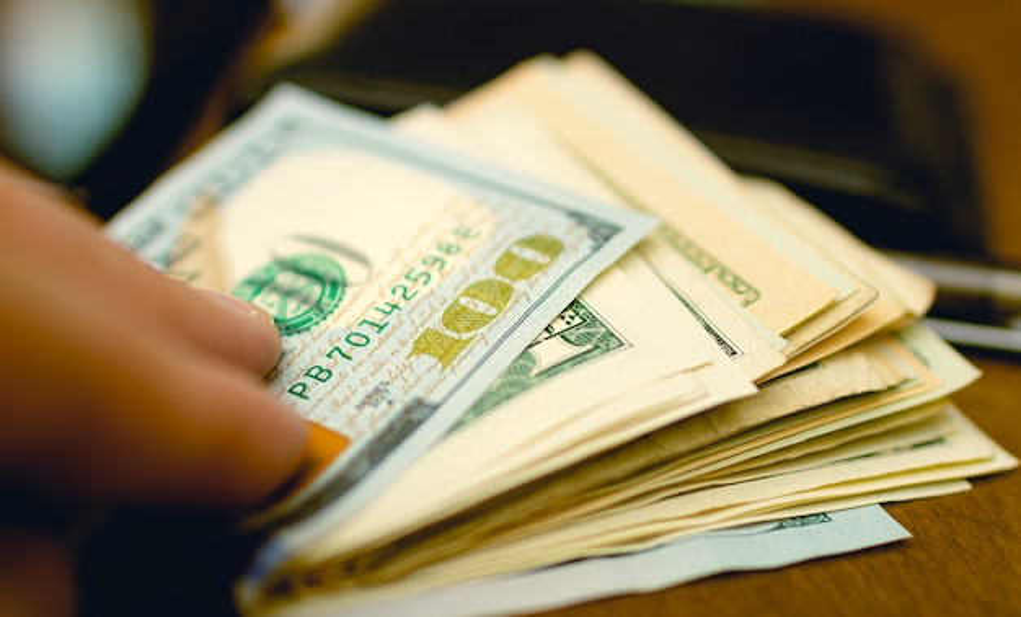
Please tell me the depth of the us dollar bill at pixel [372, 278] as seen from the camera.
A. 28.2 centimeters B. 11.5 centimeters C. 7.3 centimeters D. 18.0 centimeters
D.
